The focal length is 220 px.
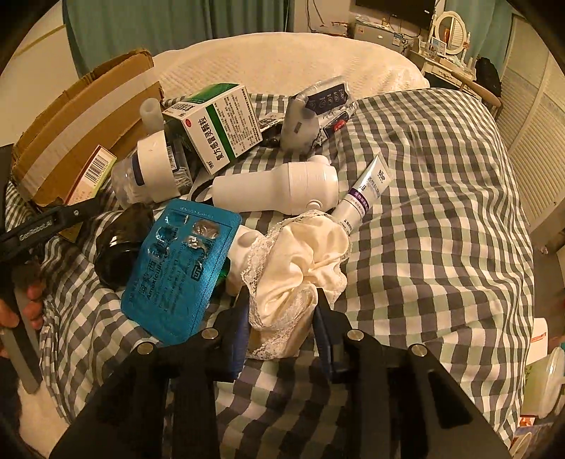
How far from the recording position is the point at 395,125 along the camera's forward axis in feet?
0.668

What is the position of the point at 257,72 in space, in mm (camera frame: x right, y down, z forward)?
(-47, -313, 326)

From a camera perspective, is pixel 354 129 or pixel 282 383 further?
pixel 354 129

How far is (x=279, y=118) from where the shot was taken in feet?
0.885

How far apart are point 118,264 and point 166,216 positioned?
5.4 cm

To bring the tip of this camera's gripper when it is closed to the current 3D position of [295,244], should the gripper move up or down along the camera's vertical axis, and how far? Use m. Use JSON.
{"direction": "up", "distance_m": 0.032}

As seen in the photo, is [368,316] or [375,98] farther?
[375,98]

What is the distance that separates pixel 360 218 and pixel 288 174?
70mm

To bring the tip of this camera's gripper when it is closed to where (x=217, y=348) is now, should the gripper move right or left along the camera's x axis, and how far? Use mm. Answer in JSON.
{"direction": "left", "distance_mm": 25}

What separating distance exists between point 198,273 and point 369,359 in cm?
9.6

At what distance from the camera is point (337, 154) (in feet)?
0.676

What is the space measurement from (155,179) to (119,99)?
180mm

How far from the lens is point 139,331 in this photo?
11.6 centimetres

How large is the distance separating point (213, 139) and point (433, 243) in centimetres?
21.6

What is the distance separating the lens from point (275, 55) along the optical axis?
1.114 ft

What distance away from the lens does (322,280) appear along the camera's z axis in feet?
0.385

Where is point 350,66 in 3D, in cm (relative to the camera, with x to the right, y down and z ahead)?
(14.7, -36.3, 34.2)

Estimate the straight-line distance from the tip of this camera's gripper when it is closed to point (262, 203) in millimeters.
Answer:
70

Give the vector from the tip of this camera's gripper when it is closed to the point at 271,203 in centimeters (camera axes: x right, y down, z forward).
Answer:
(-0.9, -6.1, 3.0)

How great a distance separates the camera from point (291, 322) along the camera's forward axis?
10.3 cm

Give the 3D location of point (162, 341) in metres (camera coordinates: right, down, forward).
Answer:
(-0.074, 0.065, 0.109)

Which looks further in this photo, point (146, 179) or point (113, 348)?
point (146, 179)

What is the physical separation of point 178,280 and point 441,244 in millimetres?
176

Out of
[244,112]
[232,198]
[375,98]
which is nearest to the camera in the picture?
[232,198]

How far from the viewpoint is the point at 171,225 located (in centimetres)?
13.1

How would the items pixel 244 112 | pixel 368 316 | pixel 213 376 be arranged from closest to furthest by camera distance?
pixel 213 376
pixel 368 316
pixel 244 112

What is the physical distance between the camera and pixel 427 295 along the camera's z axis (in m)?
0.103
